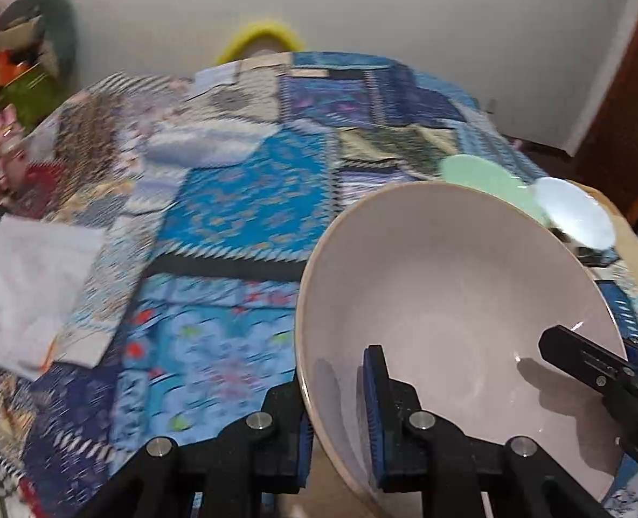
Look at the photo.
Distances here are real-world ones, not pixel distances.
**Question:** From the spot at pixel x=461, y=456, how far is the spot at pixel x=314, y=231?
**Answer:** roughly 29.9 centimeters

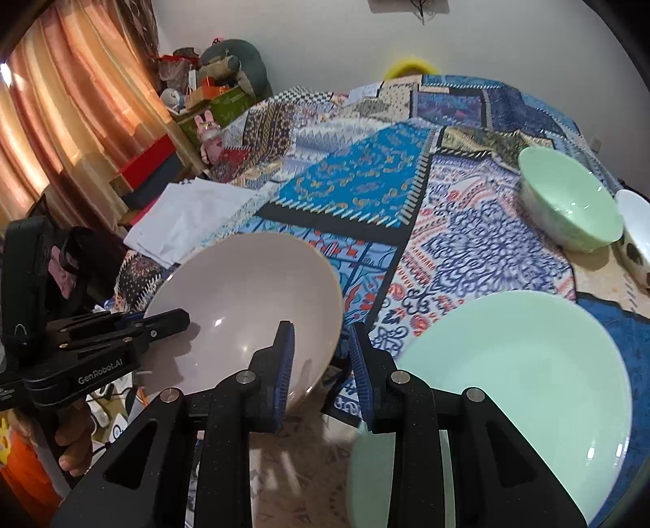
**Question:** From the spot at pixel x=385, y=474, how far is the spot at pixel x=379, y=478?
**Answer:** roughly 0.4 centimeters

